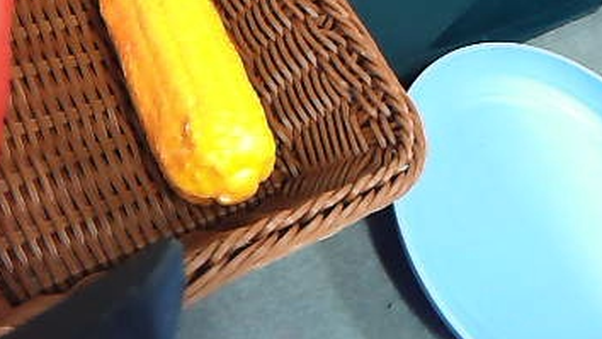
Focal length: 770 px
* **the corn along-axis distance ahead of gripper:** 16.8 cm
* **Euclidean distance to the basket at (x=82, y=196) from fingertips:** 22.1 cm
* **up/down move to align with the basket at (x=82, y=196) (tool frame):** 8.1 cm down
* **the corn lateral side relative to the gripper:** left
